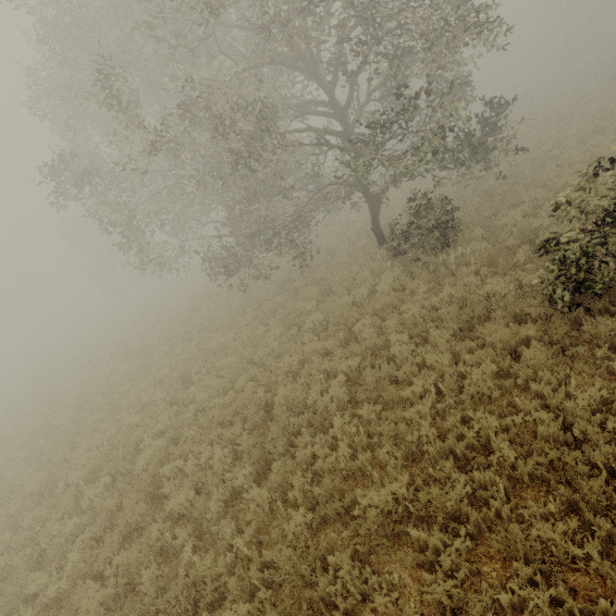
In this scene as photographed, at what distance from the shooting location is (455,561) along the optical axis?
4.27 m

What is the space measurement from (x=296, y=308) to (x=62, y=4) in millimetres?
16072

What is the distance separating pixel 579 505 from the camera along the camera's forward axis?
14.1ft

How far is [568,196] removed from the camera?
670 cm

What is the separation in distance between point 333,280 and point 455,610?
12.2 meters

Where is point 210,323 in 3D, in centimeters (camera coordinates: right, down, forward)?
(-505, 79, 1794)

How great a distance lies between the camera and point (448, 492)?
16.6ft

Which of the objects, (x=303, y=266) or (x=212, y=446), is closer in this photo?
(x=212, y=446)

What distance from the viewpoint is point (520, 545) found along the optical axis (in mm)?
4045

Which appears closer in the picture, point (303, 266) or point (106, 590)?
point (106, 590)

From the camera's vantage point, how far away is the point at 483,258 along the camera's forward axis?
10198 mm

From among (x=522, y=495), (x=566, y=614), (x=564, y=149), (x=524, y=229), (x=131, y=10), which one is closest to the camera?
(x=566, y=614)

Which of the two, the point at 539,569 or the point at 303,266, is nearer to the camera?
the point at 539,569

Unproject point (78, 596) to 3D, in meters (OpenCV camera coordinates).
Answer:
(-4.05, 5.09, 6.18)

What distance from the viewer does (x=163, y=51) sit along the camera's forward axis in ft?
48.4

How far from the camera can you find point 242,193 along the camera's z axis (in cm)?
1512

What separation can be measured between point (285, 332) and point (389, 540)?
8.31 metres

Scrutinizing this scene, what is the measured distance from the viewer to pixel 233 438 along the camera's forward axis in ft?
27.0

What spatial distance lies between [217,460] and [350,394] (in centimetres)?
330

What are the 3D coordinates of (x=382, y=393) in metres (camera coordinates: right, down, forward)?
(1.58, 1.80, 7.48)

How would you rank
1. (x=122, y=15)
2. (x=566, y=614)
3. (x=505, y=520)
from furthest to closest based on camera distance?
(x=122, y=15) > (x=505, y=520) > (x=566, y=614)

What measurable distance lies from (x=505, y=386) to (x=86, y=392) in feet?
58.9
